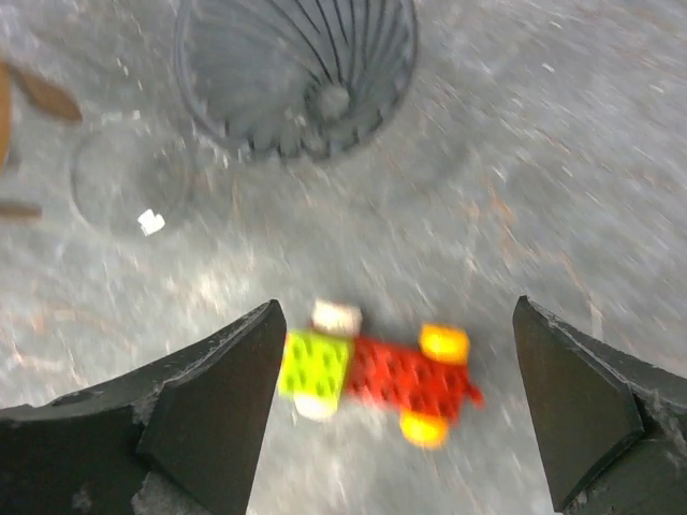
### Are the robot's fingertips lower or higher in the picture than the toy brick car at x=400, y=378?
higher

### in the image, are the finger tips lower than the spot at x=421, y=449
no

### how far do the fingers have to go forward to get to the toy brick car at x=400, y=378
1.1 in

